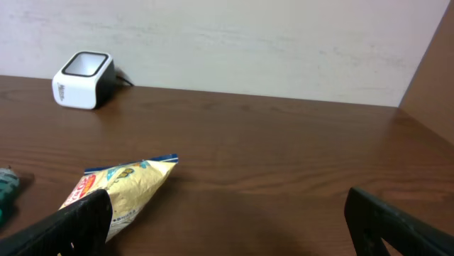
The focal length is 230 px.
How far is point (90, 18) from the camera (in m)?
0.505
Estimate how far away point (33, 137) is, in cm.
37.2
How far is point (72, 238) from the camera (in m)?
0.069
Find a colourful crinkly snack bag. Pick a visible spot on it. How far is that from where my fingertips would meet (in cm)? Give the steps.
Where the fingertips would meet: at (224, 211), depth ≈ 9.5 cm
Colourful crinkly snack bag: at (131, 181), depth ≈ 22.1 cm
Ahead = object depth - fingertip depth = 22.1 - 9.5 = 12.6 cm
Right of the fingertips ≈ -9.0 cm
Down from the fingertips ≈ 1.8 cm
Distance = sqrt(ahead^2 + right^2 + down^2) = sqrt(12.6^2 + (-9.0)^2 + 1.8^2) = 15.6 cm
